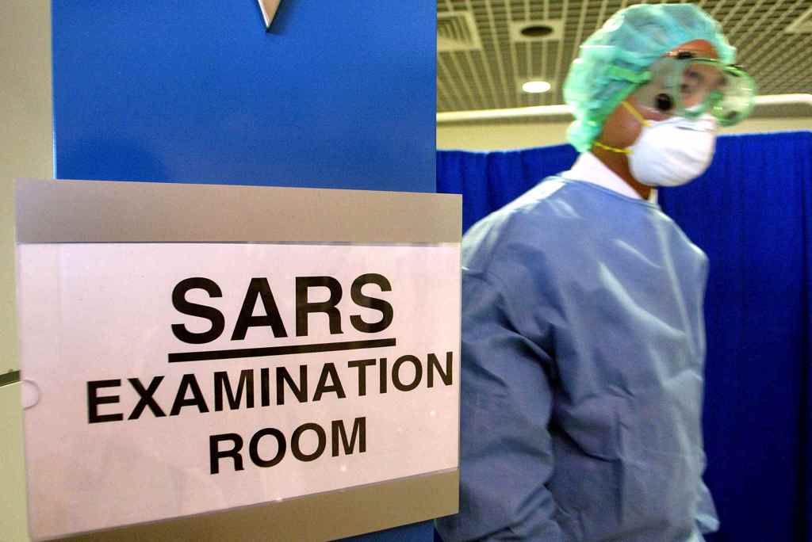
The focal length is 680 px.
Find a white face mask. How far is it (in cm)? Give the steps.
Pixel: (672, 150)
Edges: (631, 169), (715, 131)
Apparent size = √((715 - 631)² + (169 - 131)²) = 92 px
True size ≈ 11.5 cm
Depth = focal length · true size / apparent size = 680 · 11.5 / 92 = 85.0 cm
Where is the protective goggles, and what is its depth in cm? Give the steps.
Pixel: (698, 89)
Edges: (637, 80), (754, 97)
Apparent size = √((754 - 637)² + (97 - 80)²) = 118 px
True size ≈ 14.8 cm
Depth = focal length · true size / apparent size = 680 · 14.8 / 118 = 85.3 cm
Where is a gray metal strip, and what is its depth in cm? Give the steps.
Pixel: (229, 215)
Edges: (14, 205), (460, 218)
Apparent size = √((460 - 14)² + (218 - 205)²) = 446 px
True size ≈ 31.3 cm
Depth = focal length · true size / apparent size = 680 · 31.3 / 446 = 47.7 cm
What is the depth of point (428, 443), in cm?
52.9
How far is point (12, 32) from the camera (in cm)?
82.7
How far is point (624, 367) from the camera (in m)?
0.714
